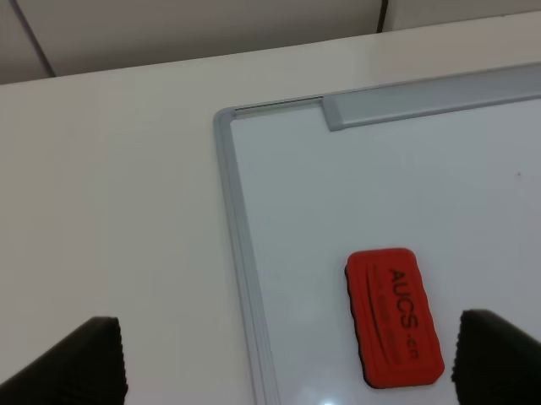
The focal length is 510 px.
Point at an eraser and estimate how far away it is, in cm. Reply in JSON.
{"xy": [394, 315], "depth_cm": 37.6}
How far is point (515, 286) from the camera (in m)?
0.403
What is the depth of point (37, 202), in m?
0.455
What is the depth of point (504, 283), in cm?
40.5
